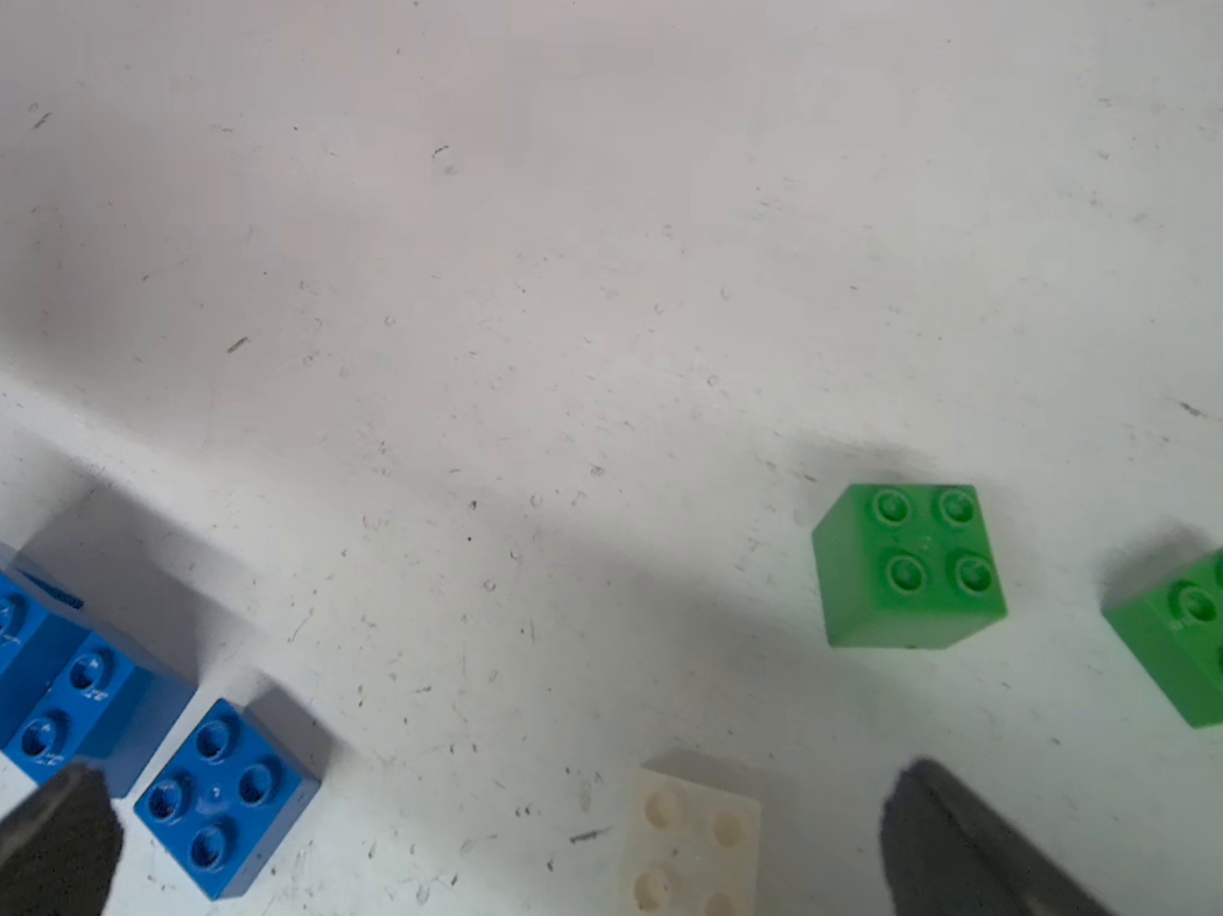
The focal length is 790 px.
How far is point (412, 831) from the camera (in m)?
0.211
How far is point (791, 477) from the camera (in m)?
0.249
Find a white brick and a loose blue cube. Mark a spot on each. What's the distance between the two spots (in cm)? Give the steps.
White brick: pixel (700, 855), depth ≈ 18.5 cm
Loose blue cube: pixel (222, 797), depth ≈ 20.0 cm
Gap in the image plane ≈ 11.8 cm
Depth gap = 20.0 - 18.5 = 1.5 cm
Distance = sqrt(gap in the image plane^2 + depth gap^2) = sqrt(11.8^2 + 1.5^2) = 11.9 cm
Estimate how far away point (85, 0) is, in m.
0.393
